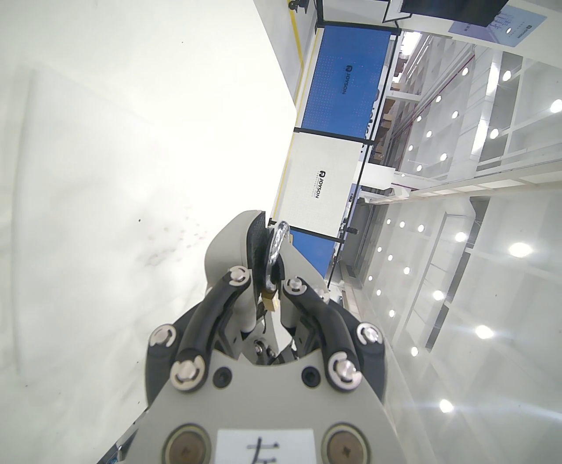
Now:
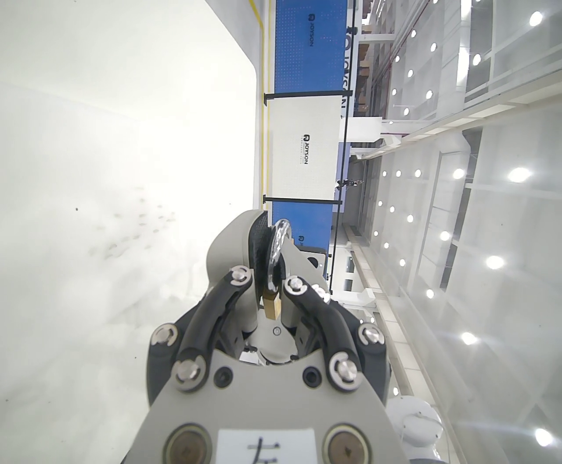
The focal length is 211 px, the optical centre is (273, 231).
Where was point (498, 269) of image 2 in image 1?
[486, 339]
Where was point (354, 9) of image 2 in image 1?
[389, 67]
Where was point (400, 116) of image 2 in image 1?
[413, 171]
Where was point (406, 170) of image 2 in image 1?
[410, 222]
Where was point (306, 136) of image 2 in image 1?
[322, 172]
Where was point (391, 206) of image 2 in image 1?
[389, 255]
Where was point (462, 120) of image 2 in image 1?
[471, 187]
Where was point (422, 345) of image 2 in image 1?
[398, 403]
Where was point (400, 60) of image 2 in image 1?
[422, 120]
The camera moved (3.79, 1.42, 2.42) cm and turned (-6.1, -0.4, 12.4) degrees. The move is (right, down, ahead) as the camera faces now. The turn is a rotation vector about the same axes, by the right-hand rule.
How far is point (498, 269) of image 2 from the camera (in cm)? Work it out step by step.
Match in image 1: (486, 339)
Lens distortion: too large to triangulate
Estimated depth ≈ 311.3 cm
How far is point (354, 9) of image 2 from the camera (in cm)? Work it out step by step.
Match in image 1: (389, 67)
Lens distortion: too large to triangulate
Estimated depth ≈ 210.1 cm
